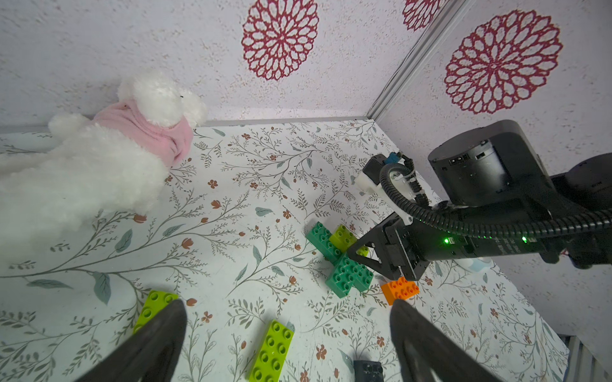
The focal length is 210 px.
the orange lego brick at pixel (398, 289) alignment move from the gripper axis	19 cm to the right / 23 cm down
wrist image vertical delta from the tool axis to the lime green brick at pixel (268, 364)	20 cm down
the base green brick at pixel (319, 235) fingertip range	29 cm
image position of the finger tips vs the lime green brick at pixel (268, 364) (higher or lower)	higher
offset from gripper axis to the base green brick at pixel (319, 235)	5 cm to the right / 15 cm down
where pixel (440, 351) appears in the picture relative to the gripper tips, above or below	below
